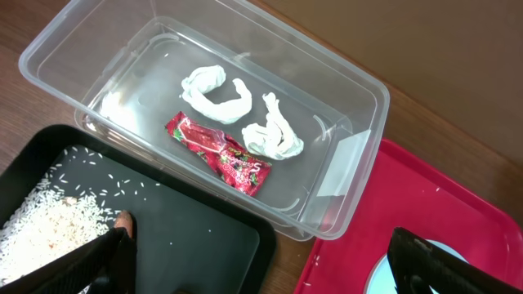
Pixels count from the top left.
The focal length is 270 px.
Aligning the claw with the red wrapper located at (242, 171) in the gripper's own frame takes 2 cm to the left and 9 cm down.
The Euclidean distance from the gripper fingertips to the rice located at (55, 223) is 29 cm.
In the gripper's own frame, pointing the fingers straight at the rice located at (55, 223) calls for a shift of 22 cm to the left and 12 cm down.
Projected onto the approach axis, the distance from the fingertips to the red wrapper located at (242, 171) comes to 21 cm.
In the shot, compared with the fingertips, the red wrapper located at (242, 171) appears higher.
